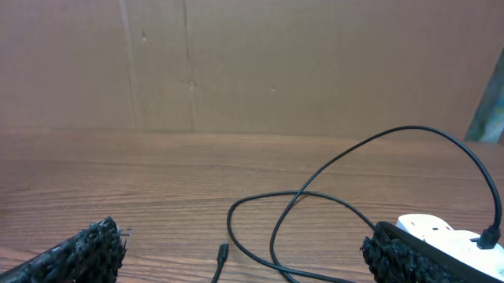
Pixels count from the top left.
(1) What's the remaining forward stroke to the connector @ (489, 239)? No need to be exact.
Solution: 12cm
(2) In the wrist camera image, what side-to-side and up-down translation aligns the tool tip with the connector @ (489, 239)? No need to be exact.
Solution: Right: 24cm and down: 12cm
